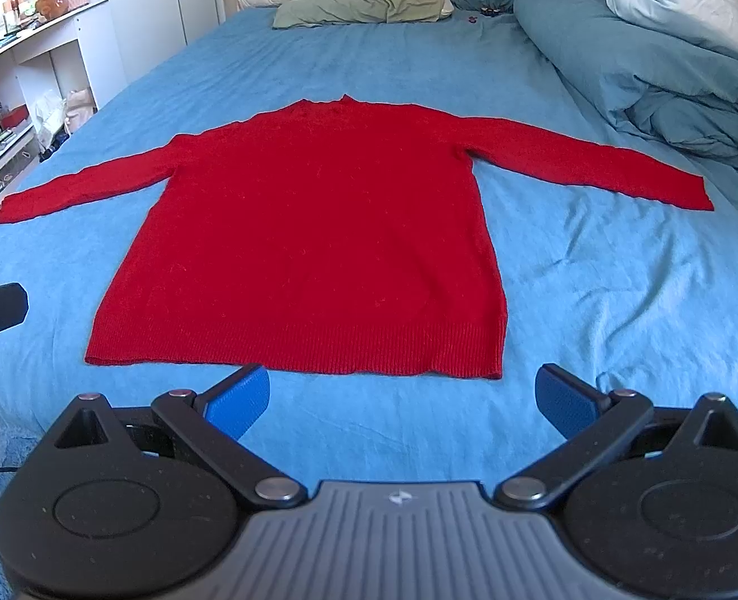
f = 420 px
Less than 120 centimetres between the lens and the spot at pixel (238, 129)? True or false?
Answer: true
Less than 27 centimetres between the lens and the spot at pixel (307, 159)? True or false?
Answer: false
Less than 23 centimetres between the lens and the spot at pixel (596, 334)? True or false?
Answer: false
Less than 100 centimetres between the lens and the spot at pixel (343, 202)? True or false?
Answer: true
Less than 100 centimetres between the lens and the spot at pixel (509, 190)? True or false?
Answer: true
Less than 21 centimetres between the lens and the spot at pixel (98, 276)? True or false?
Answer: false
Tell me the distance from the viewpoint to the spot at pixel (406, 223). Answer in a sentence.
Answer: From where the picture was taken, the spot at pixel (406, 223) is about 48.5 centimetres away.
